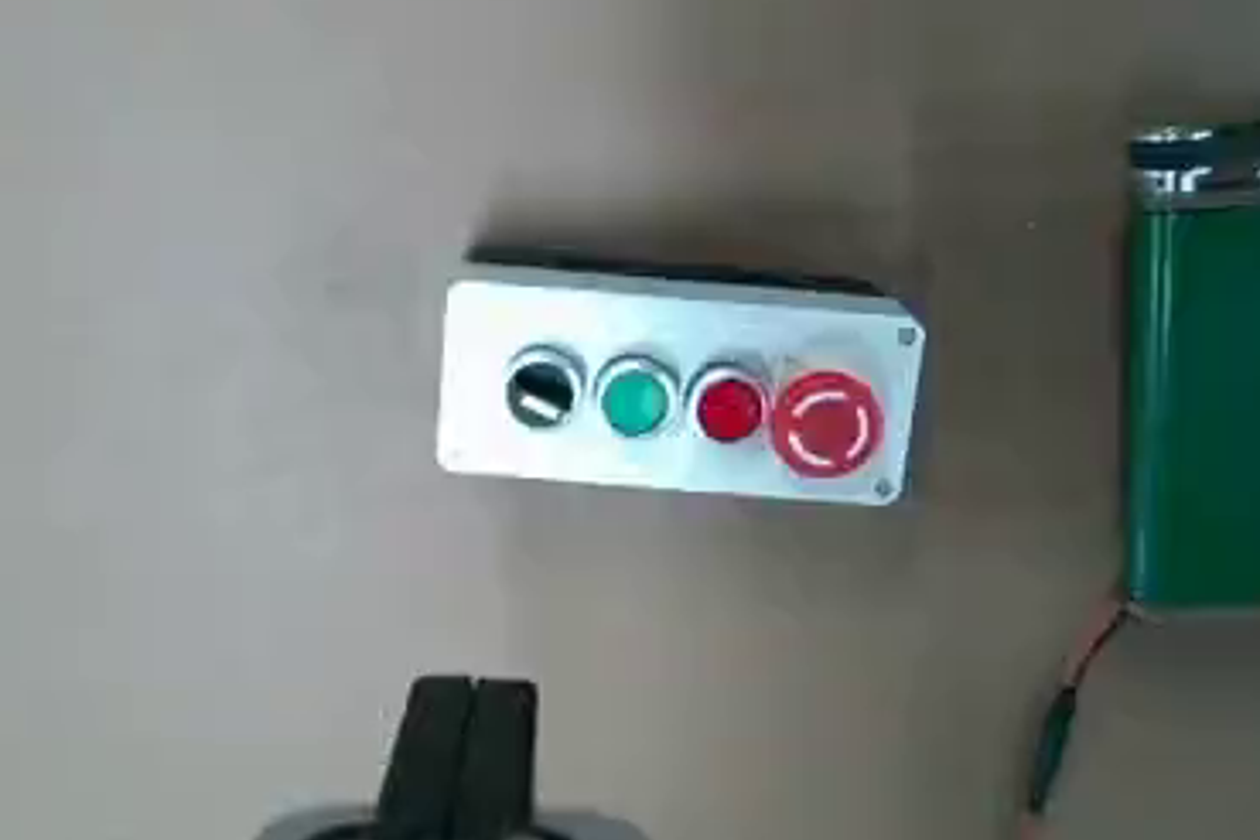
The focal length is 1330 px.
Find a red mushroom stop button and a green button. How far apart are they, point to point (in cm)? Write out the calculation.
Red mushroom stop button: pixel (828, 428), depth ≈ 45.8 cm
Green button: pixel (636, 394), depth ≈ 46.6 cm
Gap in the image plane ≈ 6.6 cm
Depth gap = 46.6 - 45.8 = 0.8 cm
Distance = sqrt(gap in the image plane^2 + depth gap^2) = sqrt(6.6^2 + 0.8^2) = 6.6 cm
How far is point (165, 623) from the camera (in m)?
0.567
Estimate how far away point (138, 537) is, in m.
0.559
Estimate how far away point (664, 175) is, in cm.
52.5
